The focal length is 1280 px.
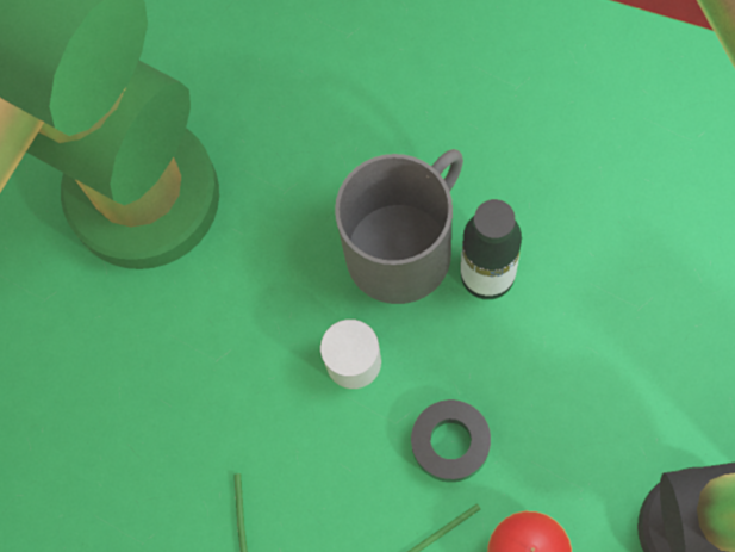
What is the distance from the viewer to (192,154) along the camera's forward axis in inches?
42.07

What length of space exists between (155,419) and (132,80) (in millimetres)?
295

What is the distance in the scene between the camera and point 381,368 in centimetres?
104.2

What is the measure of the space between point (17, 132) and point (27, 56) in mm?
75

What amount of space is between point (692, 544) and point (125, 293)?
0.50 metres

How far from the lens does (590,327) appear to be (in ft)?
3.42

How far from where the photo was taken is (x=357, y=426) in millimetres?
1030

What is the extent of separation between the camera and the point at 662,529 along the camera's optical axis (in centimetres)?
95.9

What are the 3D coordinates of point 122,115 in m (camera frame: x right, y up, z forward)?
(-0.166, 0.109, 0.870)

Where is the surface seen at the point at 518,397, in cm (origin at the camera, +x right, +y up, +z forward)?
(12.2, -9.8, 102.9)

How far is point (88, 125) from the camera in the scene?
0.81 meters

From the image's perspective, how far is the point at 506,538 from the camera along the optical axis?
3.102 feet

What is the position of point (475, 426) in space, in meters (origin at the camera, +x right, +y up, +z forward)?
(0.085, -0.118, 1.005)

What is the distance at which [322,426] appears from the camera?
1031 mm

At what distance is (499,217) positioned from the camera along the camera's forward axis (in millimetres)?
930
